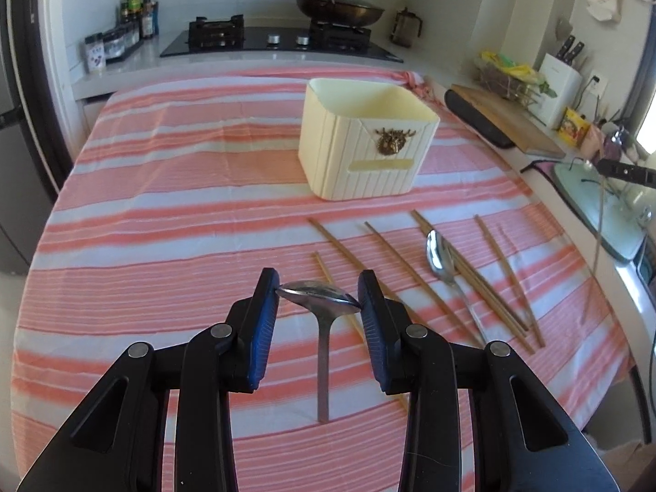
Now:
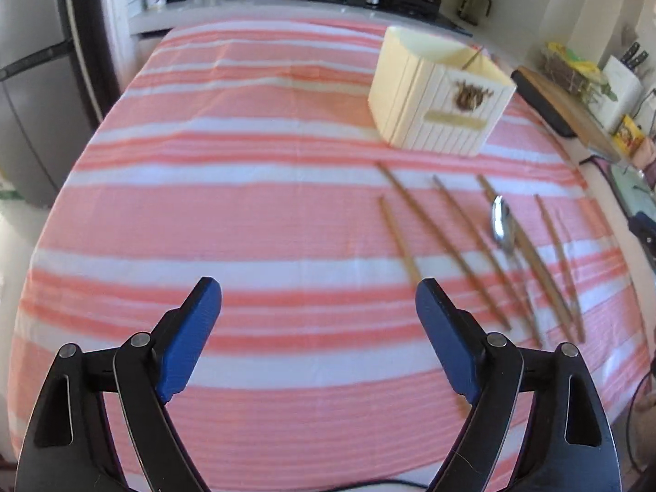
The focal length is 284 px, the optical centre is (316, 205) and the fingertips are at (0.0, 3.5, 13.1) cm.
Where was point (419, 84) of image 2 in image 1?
[338, 140]
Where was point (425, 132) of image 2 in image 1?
[353, 180]
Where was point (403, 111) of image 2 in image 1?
[328, 166]
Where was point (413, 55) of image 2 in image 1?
[330, 113]
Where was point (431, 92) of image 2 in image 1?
[352, 145]
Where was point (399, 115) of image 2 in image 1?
[325, 170]
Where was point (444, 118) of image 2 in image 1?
[369, 165]
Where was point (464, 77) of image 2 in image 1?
[383, 124]
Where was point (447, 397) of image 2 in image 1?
[401, 425]
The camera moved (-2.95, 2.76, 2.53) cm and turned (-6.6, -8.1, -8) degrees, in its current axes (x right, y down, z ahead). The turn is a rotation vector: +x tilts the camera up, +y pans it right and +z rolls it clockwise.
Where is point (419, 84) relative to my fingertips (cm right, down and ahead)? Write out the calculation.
Match in image 1: (338, 140)
Lens distortion: too large to triangulate
Estimated depth ≈ 26.9 cm
Right of the camera ≈ 11.0 cm
Down from the camera ≈ -12.9 cm
Offset = (right, down, depth) − fingertips = (11.0, -12.9, 26.9) − (0.0, 3.5, 13.1) = (11.0, -16.4, 13.8) cm
Between the fingers? no
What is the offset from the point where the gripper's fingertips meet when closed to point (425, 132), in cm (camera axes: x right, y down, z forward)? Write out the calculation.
Match in image 1: (353, 180)
Lens distortion: too large to triangulate
Estimated depth ≈ 31.9 cm
Right of the camera ≈ 13.3 cm
Down from the camera ≈ -8.9 cm
Offset = (right, down, depth) − fingertips = (13.3, -8.9, 31.9) − (0.0, 3.5, 13.1) = (13.3, -12.4, 18.8) cm
Between the fingers? no
